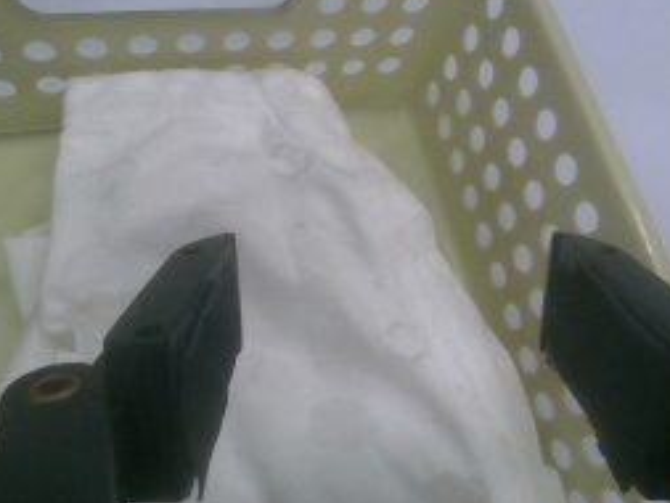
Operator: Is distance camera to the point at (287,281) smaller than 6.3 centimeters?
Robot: no
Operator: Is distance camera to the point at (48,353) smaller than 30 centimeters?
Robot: yes
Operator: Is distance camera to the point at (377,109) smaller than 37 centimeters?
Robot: yes
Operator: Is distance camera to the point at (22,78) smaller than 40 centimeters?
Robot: yes
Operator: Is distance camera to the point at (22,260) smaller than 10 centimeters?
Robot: no
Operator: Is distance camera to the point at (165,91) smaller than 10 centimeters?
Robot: no
